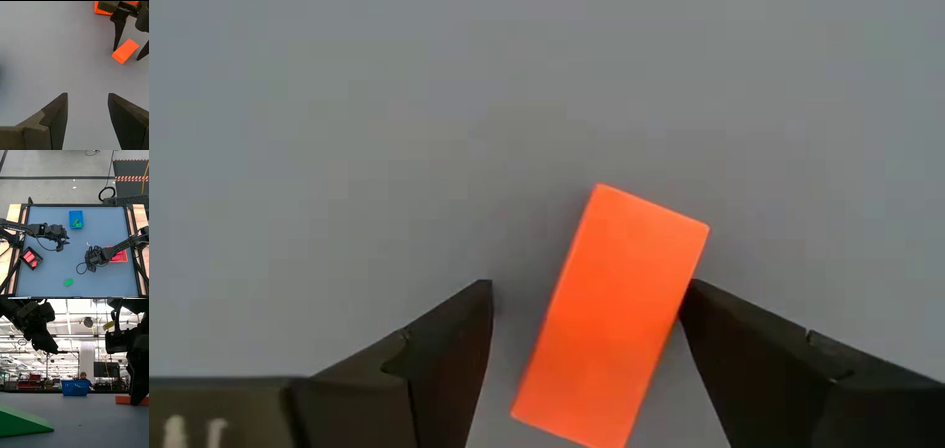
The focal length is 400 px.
**Question:** Which way, and how far, should the hand shift sideways to be centered on the orange-red block near (x=612, y=315)? Tell me briefly.
**Answer:** Maybe 0.4 centimeters to the right.

**Question:** How far away does the orange-red block near (x=612, y=315) sit from the point where this was shot? Tell me briefly.
**Answer:** 9.0 centimeters or so.

